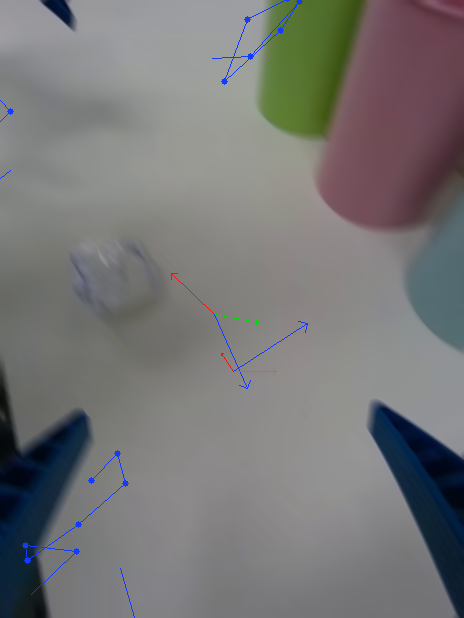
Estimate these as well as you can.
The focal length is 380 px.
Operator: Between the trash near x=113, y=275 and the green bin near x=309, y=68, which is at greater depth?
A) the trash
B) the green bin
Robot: B) the green bin
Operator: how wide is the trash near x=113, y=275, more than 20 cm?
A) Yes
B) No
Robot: B) No
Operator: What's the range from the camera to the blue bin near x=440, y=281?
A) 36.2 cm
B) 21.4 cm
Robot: A) 36.2 cm
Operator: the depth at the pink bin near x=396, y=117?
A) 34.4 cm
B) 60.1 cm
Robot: A) 34.4 cm
